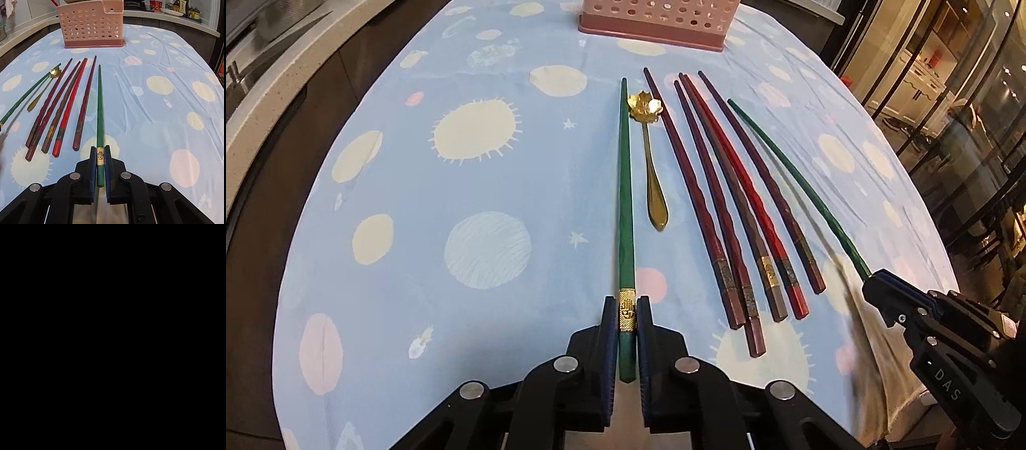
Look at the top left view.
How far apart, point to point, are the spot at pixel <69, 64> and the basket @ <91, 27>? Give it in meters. 0.130 meters
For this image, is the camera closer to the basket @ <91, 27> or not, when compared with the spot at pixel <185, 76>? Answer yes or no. No
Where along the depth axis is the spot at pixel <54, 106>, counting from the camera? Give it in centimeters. 19.2 centimeters
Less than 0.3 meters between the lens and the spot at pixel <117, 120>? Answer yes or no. Yes
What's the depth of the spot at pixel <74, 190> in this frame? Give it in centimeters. 6.6 centimeters
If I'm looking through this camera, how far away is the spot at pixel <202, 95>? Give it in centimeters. 21.2 centimeters
